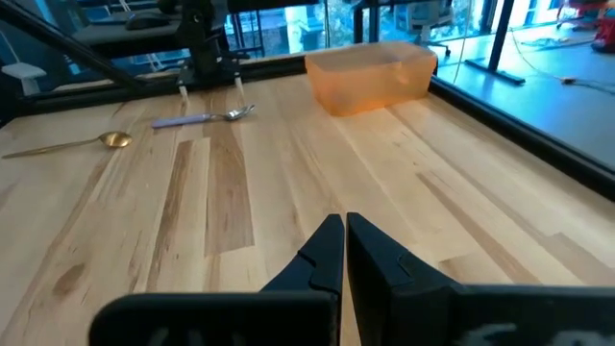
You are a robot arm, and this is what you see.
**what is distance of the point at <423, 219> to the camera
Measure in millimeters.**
Roughly 284mm.

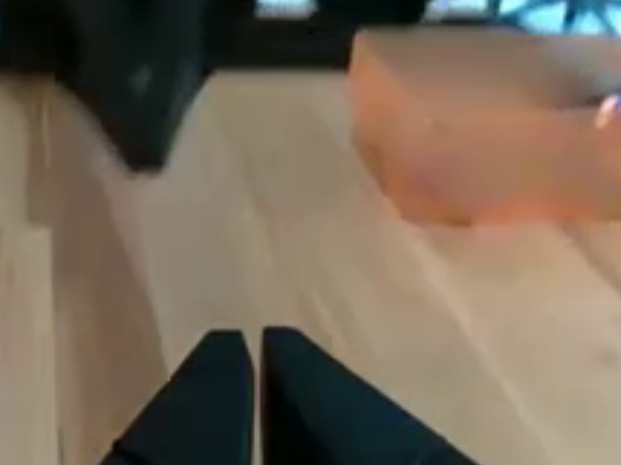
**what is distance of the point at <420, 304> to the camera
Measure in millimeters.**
Roughly 443mm.

